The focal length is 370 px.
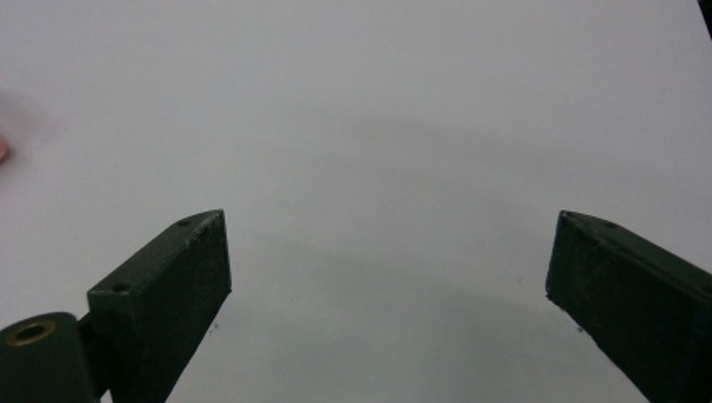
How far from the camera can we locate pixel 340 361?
0.116 metres

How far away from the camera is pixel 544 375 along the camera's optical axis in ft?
0.374

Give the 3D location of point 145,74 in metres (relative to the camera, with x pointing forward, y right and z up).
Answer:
(0.189, -0.110, 0.066)

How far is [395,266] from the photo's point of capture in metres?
0.133

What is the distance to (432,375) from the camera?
0.114m

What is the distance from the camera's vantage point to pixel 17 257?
0.448 ft

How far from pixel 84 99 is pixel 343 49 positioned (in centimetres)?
13.3

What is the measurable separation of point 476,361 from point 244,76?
0.166 meters

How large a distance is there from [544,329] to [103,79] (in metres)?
0.231

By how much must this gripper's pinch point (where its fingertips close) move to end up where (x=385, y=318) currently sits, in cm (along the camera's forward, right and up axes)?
(1.1, 0.1, -3.3)

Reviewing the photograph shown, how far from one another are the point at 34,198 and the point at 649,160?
0.261 meters

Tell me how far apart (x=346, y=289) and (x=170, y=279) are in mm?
71

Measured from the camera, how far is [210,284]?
8.5cm

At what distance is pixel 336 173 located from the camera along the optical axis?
155 mm

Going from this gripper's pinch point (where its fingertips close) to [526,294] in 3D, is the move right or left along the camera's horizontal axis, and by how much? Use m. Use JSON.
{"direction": "right", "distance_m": 0.051}

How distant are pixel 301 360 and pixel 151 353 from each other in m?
0.063

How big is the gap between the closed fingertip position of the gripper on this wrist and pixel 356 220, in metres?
0.032

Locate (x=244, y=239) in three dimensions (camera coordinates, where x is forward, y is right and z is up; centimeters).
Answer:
(13.9, -4.2, -1.5)

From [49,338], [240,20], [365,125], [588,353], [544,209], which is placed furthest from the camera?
[240,20]

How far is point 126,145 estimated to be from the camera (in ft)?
0.540

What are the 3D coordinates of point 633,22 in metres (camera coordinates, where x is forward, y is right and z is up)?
(0.206, 0.159, 0.102)

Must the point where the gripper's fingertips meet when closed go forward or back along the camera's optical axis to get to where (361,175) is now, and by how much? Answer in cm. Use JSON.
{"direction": "forward", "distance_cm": 4.1}

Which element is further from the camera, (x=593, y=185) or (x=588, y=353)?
(x=593, y=185)

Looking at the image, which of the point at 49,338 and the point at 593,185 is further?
the point at 593,185

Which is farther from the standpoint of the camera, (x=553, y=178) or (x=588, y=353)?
(x=553, y=178)

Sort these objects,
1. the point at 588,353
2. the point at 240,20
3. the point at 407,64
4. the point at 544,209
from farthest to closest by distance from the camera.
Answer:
the point at 240,20 > the point at 407,64 > the point at 544,209 > the point at 588,353

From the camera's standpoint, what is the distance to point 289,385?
11.3cm
